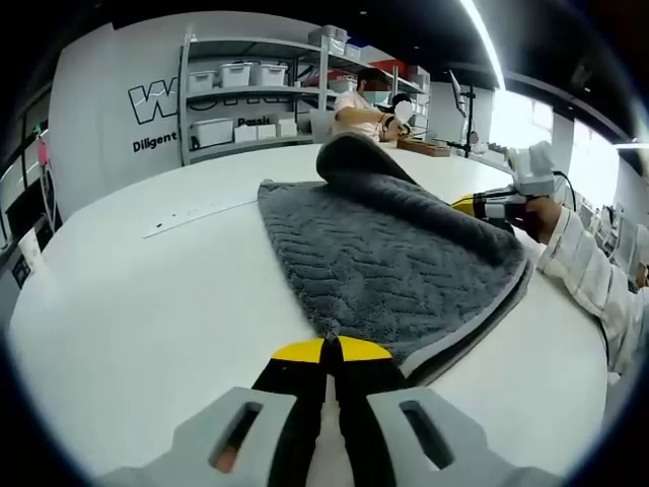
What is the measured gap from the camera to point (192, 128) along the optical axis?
160.2cm

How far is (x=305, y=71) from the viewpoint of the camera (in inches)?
90.57

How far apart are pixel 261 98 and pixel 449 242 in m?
2.82

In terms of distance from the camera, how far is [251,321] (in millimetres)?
142

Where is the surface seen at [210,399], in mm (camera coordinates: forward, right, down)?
(87, -69, 91)

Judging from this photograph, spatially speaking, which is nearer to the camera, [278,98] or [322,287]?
[322,287]

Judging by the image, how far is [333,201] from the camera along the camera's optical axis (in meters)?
0.31

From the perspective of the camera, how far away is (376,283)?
0.564 feet

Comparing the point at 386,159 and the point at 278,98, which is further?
the point at 278,98

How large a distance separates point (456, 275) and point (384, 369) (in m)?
0.15

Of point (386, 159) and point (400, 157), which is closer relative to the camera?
point (386, 159)

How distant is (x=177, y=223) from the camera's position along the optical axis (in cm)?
26.8

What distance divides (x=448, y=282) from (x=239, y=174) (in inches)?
20.93

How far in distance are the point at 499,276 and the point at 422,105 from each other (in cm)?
516.9

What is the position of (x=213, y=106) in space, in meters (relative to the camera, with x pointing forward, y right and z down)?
(1.799, -1.299, -1.562)

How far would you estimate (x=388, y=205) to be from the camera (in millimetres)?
276

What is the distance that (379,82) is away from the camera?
1192 millimetres

